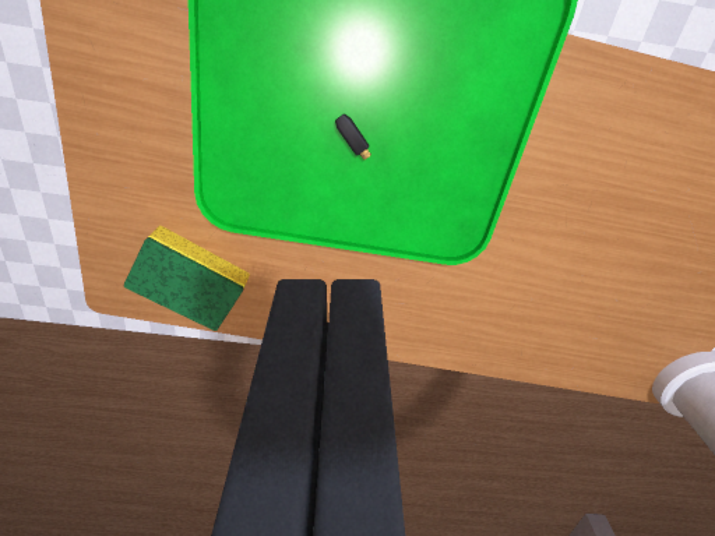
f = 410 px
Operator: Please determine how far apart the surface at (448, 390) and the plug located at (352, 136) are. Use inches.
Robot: 54.4
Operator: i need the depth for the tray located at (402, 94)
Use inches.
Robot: 13.0
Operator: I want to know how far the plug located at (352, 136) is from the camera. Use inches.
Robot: 13.3
